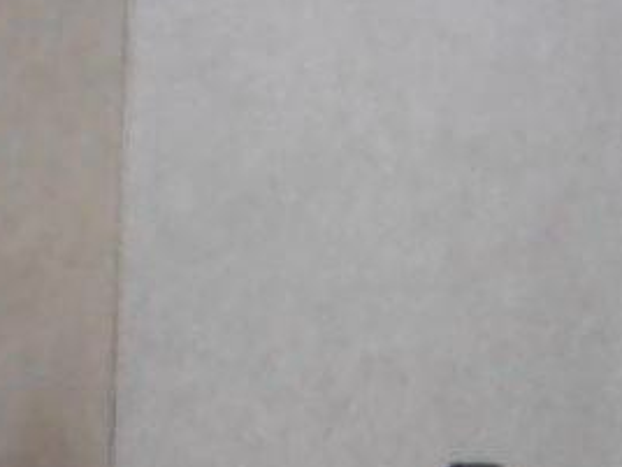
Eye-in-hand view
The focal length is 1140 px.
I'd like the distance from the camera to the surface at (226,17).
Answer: 144 mm
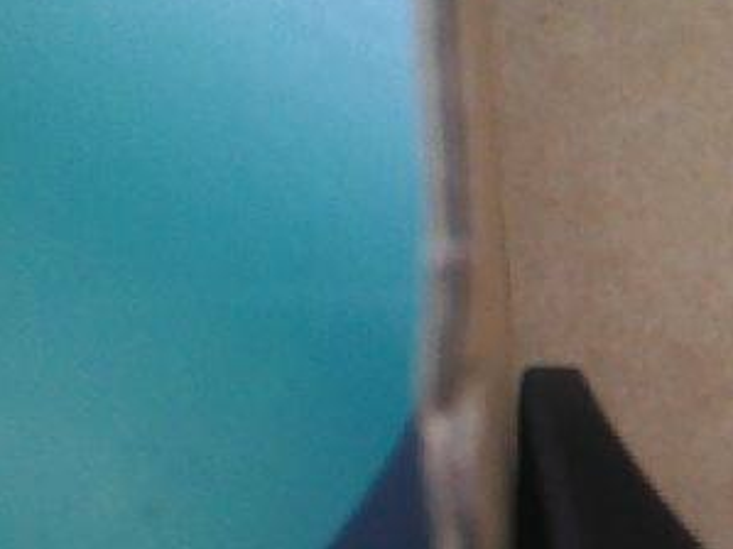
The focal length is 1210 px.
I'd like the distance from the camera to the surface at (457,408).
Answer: 109 mm
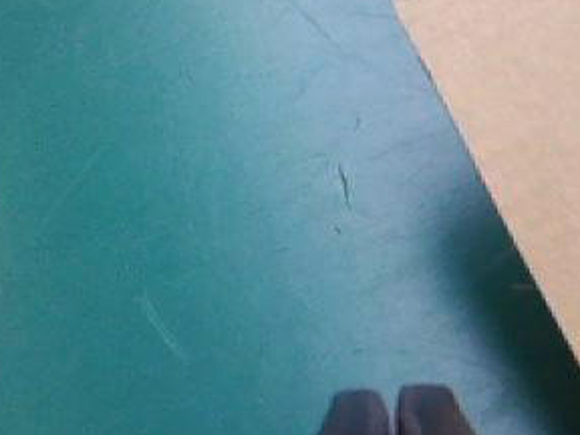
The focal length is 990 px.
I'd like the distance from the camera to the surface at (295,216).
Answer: 240 mm
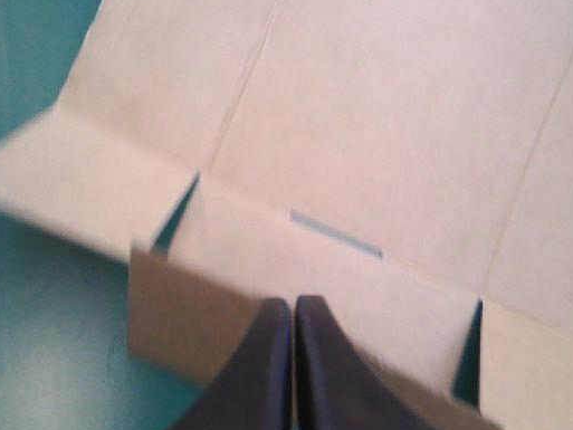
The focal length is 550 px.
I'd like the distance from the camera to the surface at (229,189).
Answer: 341 mm
